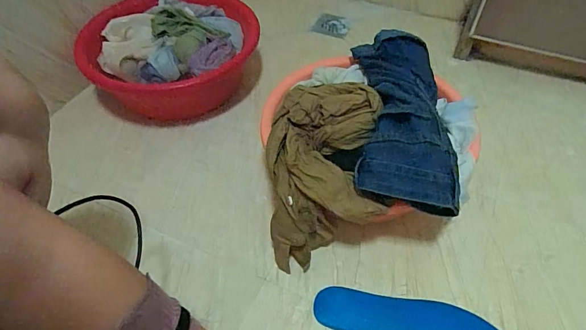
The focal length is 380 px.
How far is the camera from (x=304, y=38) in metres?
0.993

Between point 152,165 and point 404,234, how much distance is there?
19.08 inches

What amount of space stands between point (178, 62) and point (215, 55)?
4.01 inches

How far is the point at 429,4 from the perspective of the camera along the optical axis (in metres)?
1.011

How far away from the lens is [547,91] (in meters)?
0.820

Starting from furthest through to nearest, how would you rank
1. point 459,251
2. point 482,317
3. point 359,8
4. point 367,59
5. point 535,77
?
point 359,8 → point 535,77 → point 367,59 → point 459,251 → point 482,317

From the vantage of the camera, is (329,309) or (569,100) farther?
(569,100)

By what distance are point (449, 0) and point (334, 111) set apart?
65.4cm

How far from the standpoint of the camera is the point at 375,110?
0.543 metres

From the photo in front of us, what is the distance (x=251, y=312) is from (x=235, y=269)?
0.073 meters

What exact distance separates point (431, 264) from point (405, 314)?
94 millimetres

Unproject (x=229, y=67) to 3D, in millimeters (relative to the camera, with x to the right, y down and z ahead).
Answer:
(-119, -183, 722)

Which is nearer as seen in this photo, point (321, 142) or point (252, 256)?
point (321, 142)

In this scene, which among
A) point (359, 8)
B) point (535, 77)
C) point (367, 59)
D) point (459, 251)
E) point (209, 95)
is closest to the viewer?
point (459, 251)

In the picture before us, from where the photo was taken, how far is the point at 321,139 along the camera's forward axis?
1.797 feet

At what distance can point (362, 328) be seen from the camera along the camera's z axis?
54.1cm

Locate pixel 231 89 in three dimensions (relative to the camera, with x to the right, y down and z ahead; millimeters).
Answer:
(-123, -152, 774)

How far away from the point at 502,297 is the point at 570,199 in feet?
0.763

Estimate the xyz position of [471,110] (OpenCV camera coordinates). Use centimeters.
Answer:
(28.7, -8.8, 61.9)

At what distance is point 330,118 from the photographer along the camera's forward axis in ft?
1.767

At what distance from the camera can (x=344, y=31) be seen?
100.5 cm

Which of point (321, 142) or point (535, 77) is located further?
point (535, 77)

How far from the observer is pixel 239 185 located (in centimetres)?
70.7
